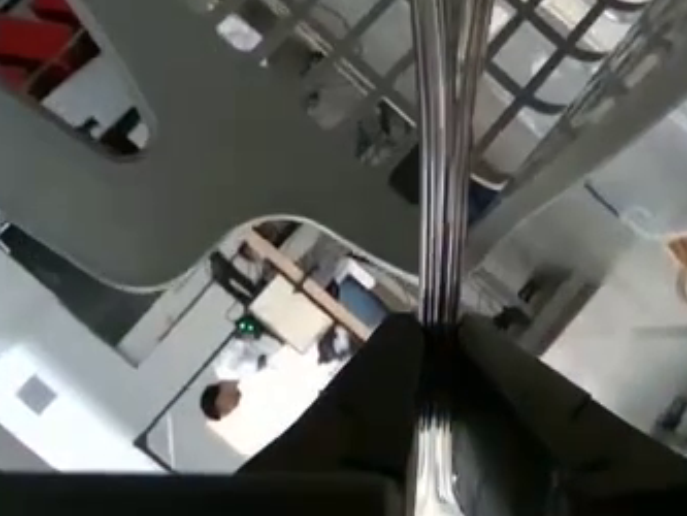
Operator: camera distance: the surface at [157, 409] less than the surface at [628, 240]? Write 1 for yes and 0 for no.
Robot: 0
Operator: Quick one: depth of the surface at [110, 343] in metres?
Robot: 3.37 metres
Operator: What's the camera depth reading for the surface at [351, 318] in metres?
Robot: 2.67 metres
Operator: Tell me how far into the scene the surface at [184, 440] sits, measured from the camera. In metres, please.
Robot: 3.37 metres
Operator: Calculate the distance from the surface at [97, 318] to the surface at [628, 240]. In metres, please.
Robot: 2.28 metres
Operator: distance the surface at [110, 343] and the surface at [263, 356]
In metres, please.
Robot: 0.78 metres
